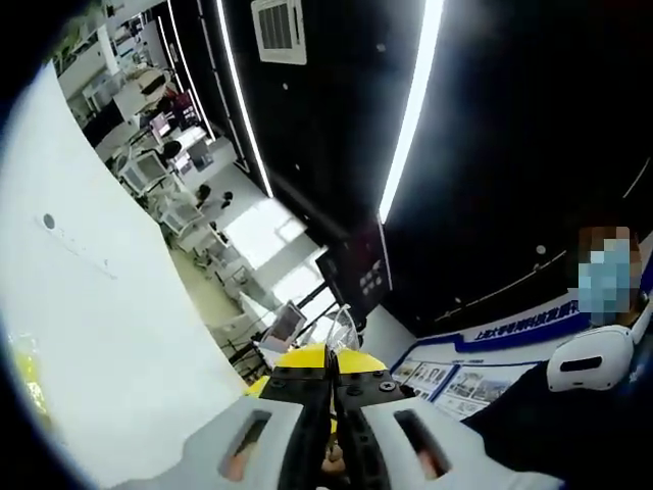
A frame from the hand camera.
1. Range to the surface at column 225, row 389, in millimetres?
The depth is 480 mm.
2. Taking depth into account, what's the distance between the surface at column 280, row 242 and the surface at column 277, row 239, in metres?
They're about 0.125 m apart.
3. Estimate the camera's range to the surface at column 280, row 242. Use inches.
I'd estimate 212.1 in.
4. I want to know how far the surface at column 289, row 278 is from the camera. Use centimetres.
503.0 cm.
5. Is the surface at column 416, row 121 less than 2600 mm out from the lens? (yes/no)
yes
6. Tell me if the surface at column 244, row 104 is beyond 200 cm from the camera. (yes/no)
yes
